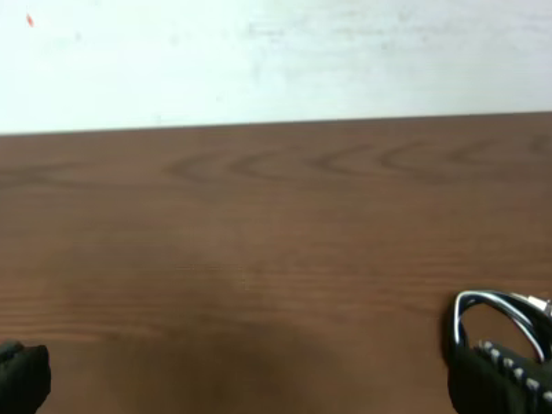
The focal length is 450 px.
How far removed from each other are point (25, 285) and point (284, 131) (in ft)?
1.33

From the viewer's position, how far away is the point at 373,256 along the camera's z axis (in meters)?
0.52

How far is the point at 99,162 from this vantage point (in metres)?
0.61

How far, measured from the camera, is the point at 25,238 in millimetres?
505

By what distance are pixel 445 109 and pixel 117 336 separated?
23.16 inches

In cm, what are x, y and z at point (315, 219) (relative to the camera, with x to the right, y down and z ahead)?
(4.8, 1.5, 55.3)

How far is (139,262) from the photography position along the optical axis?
492mm

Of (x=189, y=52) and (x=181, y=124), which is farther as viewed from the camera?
(x=181, y=124)

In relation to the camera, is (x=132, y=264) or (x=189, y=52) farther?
(x=189, y=52)

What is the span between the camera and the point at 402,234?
544 mm

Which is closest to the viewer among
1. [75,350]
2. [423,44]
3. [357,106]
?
[75,350]

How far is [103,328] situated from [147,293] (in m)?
0.06

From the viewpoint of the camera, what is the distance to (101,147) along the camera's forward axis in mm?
630

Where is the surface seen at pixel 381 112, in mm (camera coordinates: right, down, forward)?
(165, -149, 710)

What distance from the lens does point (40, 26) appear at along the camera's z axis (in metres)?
0.55

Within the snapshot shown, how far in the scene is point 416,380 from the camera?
1.365ft

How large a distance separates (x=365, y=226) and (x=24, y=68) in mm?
492

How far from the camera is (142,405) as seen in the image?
0.38m

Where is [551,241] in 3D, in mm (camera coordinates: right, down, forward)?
(328, 41, 549)

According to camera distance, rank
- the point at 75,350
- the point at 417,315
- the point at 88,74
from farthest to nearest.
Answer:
the point at 88,74 > the point at 417,315 > the point at 75,350

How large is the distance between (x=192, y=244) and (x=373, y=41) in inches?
14.77

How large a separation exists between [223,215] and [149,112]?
0.22m

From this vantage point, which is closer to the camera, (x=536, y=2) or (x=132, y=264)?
(x=132, y=264)
